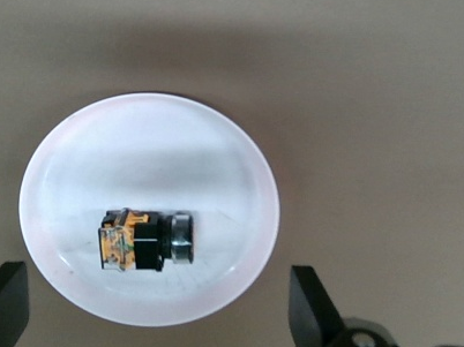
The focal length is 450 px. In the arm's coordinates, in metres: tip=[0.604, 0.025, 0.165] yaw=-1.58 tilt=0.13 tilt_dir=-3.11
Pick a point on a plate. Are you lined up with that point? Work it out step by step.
Plate: pixel (154, 146)
Spot straight below the gripper: (173, 142)
Offset right in the image ≈ -0.014 m
Offset up in the image ≈ -0.003 m
Image right, in the arm's axes = (cos(yaw), sin(yaw)) = (cos(-1.58), sin(-1.58)) = (-0.009, -1.000)
Image up, in the arm's axes = (-sin(yaw), cos(yaw)) = (1.000, -0.009)
Move = offset right × image right + offset up × image up = -0.014 × (-0.009, -1.000) + (-0.003) × (1.000, -0.009) = (-0.003, 0.014) m
Target = tip + move = (0.604, 0.025) + (-0.003, 0.014) = (0.601, 0.039) m
Length of the move = √((-0.003)² + 0.014²) = 0.014 m
Lined up (within 0.02 m)? 0.014 < 0.02, so yes
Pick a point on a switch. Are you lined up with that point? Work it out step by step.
Switch: pixel (137, 241)
Spot straight below the gripper: (173, 142)
Offset right in the image ≈ -0.025 m
Offset up in the image ≈ -0.063 m
Image right, in the arm's axes = (cos(yaw), sin(yaw)) = (cos(-1.58), sin(-1.58)) = (-0.009, -1.000)
Image up, in the arm's axes = (-sin(yaw), cos(yaw)) = (1.000, -0.009)
Move = offset right × image right + offset up × image up = -0.025 × (-0.009, -1.000) + (-0.063) × (1.000, -0.009) = (-0.063, 0.026) m
Target = tip + move = (0.604, 0.025) + (-0.063, 0.026) = (0.541, 0.051) m
Length of the move = √((-0.063)² + 0.026²) = 0.068 m
Lined up (within 0.02 m)? 0.068 ≥ 0.02, so no
